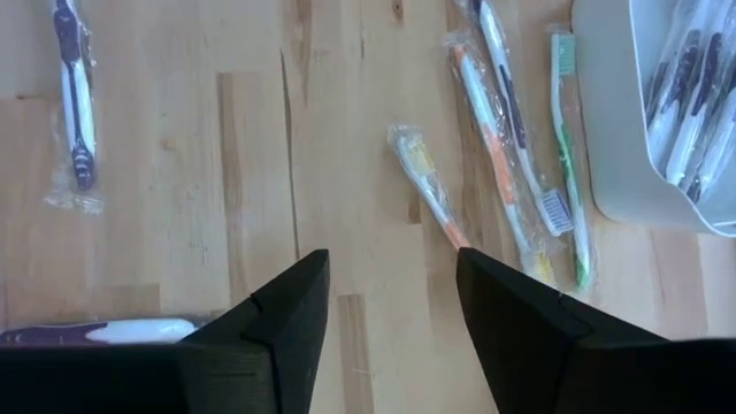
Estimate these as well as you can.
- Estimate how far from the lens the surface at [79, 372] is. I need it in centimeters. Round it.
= 4
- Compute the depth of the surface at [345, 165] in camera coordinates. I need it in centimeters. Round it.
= 25
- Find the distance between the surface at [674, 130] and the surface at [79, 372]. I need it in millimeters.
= 312
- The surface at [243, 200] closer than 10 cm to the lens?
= No
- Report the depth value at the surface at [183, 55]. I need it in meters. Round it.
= 0.24
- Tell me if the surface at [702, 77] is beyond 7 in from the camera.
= Yes
